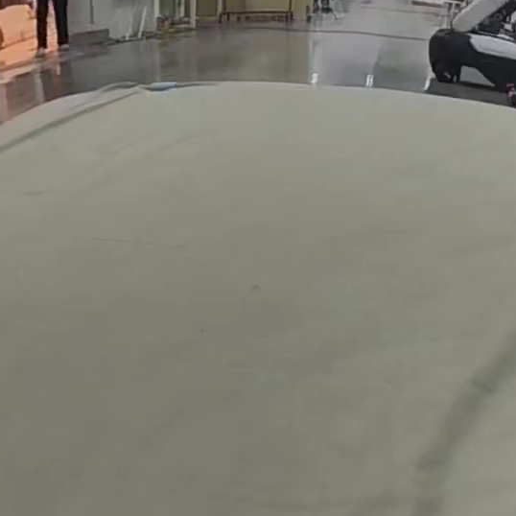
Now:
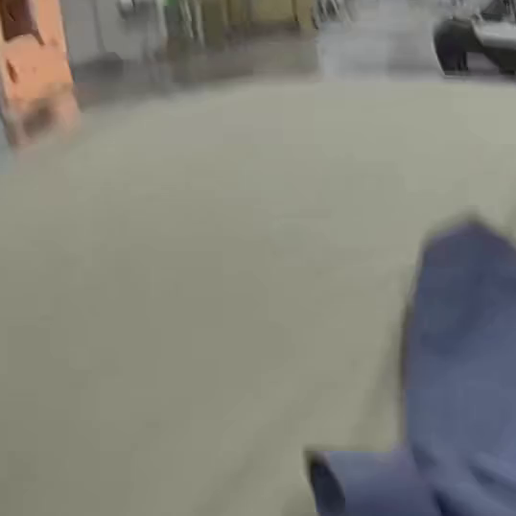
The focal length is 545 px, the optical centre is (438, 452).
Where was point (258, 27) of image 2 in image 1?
[251, 15]
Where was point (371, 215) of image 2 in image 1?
[381, 274]
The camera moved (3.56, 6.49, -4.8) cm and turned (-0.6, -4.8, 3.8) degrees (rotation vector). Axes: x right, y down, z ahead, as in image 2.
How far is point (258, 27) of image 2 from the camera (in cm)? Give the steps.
In image 1: (251, 15)
Lens distortion: too large to triangulate
Depth ≈ 561.6 cm
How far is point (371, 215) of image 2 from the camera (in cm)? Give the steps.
In image 1: (381, 274)
Lens distortion: too large to triangulate
Depth ≈ 39.7 cm
